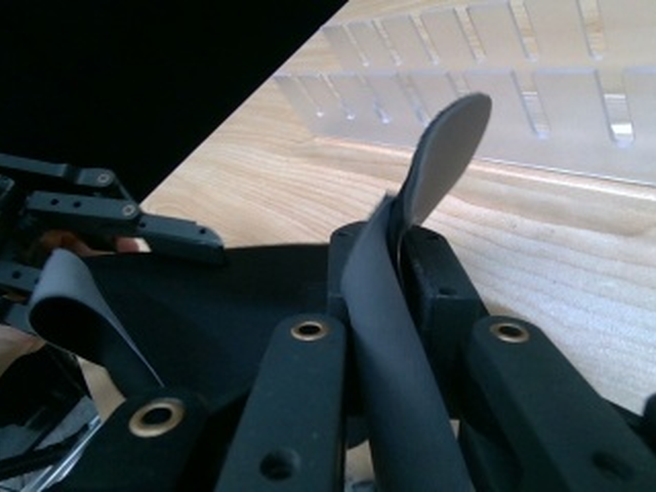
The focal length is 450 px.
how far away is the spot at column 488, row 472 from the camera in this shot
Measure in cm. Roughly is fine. Approx. 6cm
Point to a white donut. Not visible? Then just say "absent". absent
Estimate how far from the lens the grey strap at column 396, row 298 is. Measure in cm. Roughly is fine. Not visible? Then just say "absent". Approx. 8cm
